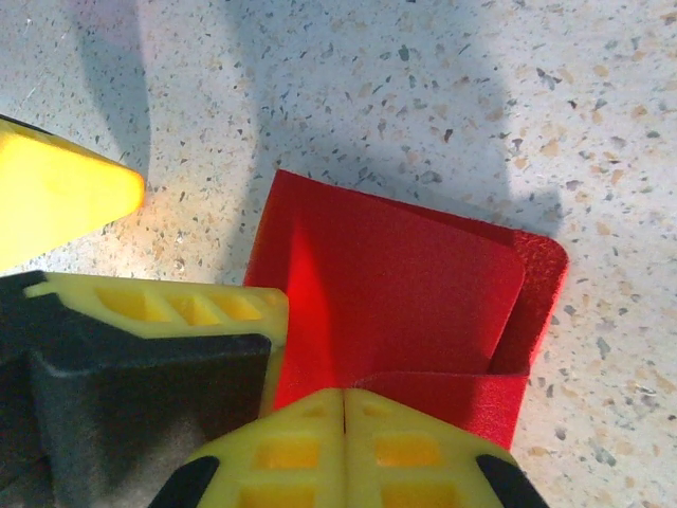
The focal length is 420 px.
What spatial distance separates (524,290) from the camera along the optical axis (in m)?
0.092

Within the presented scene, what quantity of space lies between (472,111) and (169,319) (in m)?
0.088

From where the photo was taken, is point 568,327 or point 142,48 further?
point 142,48

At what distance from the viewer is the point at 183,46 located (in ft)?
0.559

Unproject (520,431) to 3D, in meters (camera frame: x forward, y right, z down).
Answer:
(0.094, 0.041, 0.040)

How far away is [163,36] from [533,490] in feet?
0.672

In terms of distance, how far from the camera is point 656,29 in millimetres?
89

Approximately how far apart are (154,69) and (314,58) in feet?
0.284

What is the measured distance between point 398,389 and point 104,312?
60 mm

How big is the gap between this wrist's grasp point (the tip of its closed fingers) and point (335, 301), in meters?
0.028

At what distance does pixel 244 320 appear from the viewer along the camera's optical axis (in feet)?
0.273

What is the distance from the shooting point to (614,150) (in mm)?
90

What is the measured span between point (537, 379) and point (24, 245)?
0.566 feet

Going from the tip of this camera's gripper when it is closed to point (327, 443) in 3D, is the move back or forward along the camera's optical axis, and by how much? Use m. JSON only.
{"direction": "back", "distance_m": 0.025}

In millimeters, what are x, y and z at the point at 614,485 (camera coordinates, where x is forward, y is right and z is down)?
(85, 57, 47)

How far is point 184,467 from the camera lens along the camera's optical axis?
61 mm

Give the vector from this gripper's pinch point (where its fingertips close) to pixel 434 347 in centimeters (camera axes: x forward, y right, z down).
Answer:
(0.4, 2.1, -1.4)

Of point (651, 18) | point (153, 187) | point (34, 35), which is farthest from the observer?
point (34, 35)

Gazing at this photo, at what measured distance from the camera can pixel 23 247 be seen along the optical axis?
15.0 cm

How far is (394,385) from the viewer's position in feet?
0.300

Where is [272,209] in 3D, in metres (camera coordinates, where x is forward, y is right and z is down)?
(0.121, -0.020, -0.014)

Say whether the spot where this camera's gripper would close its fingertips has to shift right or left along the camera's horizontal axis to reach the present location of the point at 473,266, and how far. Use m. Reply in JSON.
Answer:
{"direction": "right", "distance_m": 0.029}

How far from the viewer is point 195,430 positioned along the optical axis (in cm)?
6.9

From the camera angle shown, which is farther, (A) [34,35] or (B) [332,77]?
(A) [34,35]

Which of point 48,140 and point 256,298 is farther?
point 48,140

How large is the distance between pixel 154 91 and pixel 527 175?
0.513ft

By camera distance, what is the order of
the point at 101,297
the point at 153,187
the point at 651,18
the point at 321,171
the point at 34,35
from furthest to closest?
the point at 34,35, the point at 153,187, the point at 321,171, the point at 651,18, the point at 101,297
